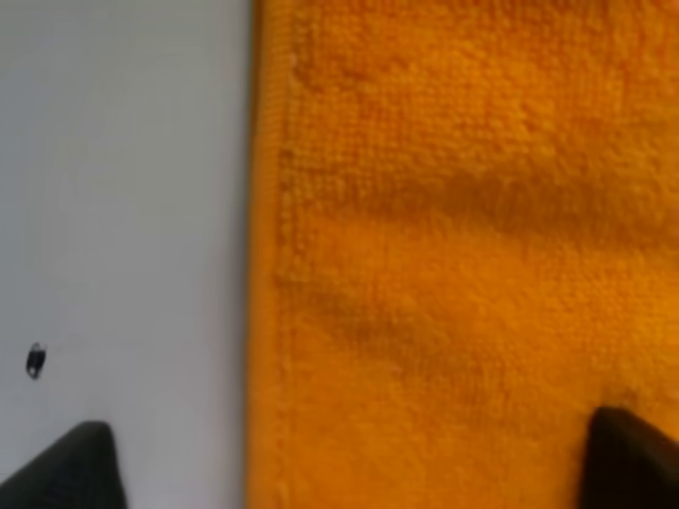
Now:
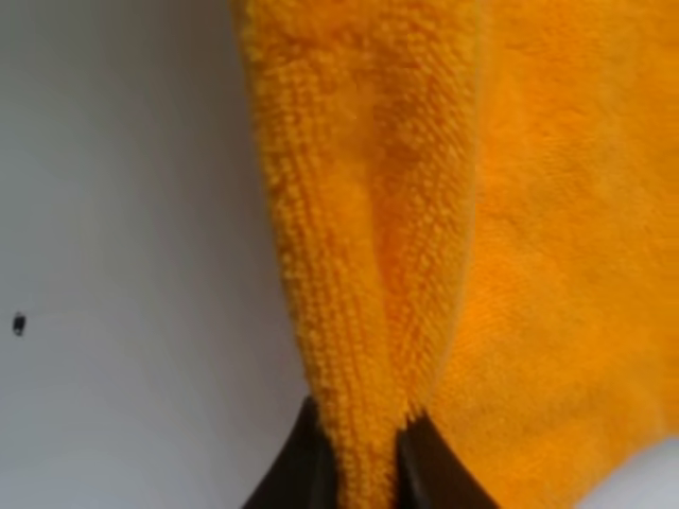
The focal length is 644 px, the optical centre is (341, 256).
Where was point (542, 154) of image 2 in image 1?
out of view
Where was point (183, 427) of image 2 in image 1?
out of view
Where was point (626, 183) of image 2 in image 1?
out of view
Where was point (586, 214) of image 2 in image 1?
out of view
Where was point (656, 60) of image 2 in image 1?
out of view
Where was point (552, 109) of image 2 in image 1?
out of view
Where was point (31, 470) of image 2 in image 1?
out of view
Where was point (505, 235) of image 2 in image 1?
out of view
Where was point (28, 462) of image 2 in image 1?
out of view
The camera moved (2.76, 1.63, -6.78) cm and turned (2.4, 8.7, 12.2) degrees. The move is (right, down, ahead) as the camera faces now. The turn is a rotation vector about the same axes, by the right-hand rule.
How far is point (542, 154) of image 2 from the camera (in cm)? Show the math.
Match in image 1: out of view, so can't triangulate
Depth ≈ 17.9 cm
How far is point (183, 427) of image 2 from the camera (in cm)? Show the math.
Match in image 1: out of view, so can't triangulate
Depth ≈ 18.9 cm
